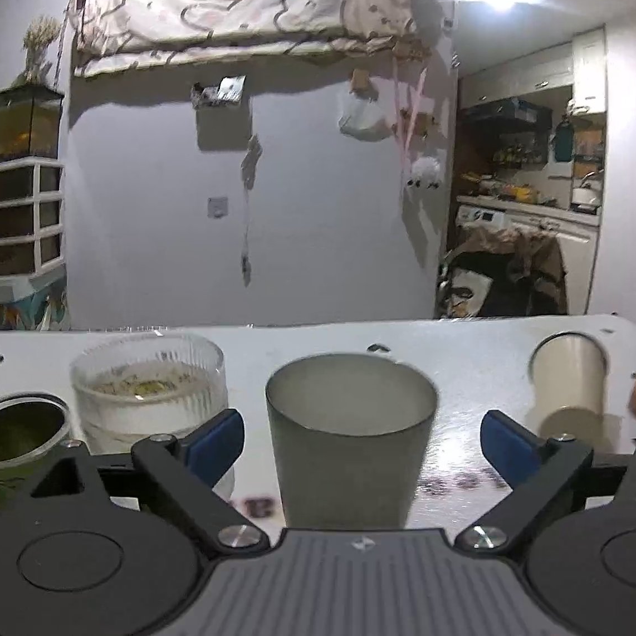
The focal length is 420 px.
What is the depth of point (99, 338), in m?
0.486
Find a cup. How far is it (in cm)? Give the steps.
Pixel: (370, 473)
Opposite edges: (273, 441), (427, 441)
Span in the image = 427 - 273 = 154 px
Actual span ≈ 6.3 cm
Distance = focal length × actual span / span in the image = 420 × 6.3 / 154 = 17.2 cm
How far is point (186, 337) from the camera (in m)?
0.194
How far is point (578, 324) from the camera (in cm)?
63.5
